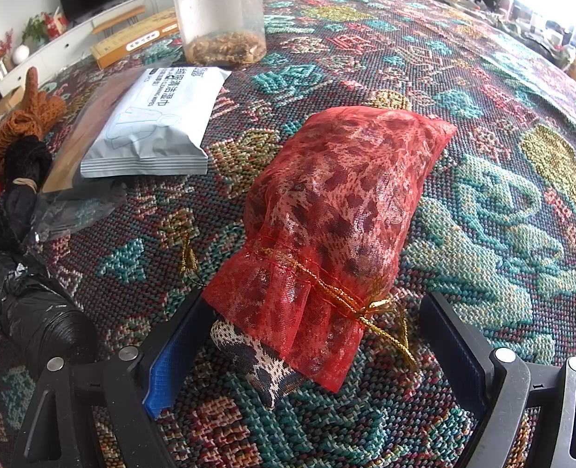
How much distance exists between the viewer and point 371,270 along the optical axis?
0.271ft

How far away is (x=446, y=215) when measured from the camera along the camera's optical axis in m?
0.13

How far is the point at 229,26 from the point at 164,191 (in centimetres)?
16.3

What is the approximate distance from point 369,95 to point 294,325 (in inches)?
6.74

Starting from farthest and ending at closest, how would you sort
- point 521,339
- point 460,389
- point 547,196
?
point 547,196
point 521,339
point 460,389

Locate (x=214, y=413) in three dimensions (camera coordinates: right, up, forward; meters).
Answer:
(-0.030, -0.071, 0.095)

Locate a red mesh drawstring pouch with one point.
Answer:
(340, 206)

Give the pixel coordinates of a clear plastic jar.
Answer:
[221, 6]

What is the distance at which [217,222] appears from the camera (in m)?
0.14

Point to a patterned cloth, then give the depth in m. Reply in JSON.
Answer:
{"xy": [251, 360], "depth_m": 0.071}

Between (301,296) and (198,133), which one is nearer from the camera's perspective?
(301,296)

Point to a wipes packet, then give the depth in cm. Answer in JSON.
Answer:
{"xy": [158, 127], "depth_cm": 14.7}

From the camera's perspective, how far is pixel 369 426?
0.09 meters

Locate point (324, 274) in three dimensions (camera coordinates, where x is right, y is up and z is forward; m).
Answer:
(0.010, -0.012, 0.082)

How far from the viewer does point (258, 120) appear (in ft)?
0.60

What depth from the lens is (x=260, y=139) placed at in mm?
171

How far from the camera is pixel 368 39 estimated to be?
10.02 inches

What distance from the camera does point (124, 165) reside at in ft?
0.49

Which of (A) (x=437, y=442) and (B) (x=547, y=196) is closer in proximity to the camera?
(A) (x=437, y=442)

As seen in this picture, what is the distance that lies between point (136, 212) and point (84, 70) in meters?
0.37

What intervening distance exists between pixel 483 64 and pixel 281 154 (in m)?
0.30
